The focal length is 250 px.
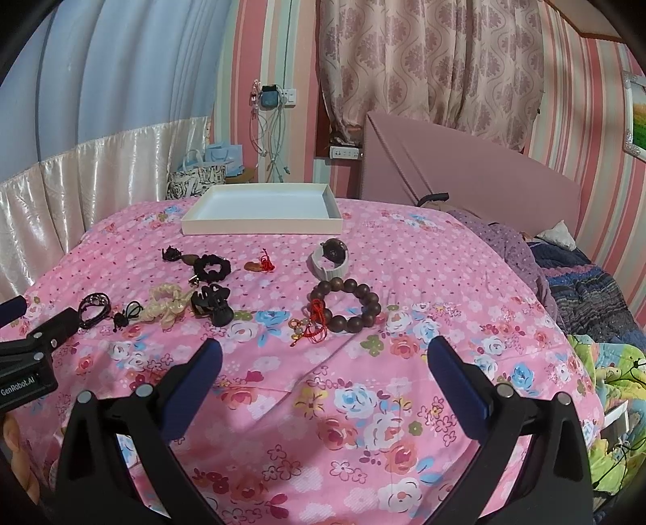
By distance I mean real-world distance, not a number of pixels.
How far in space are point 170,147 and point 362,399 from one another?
36.24 inches

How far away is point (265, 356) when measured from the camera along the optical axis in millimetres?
242

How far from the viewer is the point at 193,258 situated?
379 mm

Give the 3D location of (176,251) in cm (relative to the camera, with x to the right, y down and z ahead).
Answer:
(-25.6, -2.3, 37.9)

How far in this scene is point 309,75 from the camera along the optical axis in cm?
94.7

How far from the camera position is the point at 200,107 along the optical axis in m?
0.95

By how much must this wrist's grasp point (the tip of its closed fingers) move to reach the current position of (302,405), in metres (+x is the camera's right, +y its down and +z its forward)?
(-0.020, 0.088, 0.065)

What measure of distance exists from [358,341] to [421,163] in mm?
1115

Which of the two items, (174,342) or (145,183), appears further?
(145,183)

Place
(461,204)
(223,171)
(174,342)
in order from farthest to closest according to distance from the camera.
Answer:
(461,204)
(223,171)
(174,342)

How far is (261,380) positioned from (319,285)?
0.526 feet

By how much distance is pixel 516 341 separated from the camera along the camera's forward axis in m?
0.26

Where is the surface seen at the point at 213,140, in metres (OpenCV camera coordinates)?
(-0.578, -0.653, 1.099)

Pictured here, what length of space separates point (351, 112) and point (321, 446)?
1.30 meters

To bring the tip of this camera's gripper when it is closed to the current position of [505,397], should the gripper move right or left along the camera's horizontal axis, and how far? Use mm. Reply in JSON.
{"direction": "right", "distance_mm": 57}

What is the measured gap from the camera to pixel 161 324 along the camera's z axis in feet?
0.85

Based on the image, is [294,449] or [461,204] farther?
[461,204]

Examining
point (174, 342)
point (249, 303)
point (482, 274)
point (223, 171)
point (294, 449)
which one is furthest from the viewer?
point (223, 171)

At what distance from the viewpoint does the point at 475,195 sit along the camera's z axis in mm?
1179

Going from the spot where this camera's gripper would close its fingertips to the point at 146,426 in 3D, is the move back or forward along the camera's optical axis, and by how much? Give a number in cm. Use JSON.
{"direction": "back", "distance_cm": 8.5}

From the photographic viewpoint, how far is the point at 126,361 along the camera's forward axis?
200mm

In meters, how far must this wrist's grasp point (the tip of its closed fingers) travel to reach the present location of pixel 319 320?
0.16

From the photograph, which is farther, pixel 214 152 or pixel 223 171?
pixel 214 152

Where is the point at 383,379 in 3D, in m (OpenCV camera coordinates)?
(0.061, 0.116, 0.230)

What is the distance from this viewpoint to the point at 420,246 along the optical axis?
46.5 centimetres

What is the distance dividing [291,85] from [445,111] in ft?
2.62

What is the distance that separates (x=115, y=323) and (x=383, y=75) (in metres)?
1.33
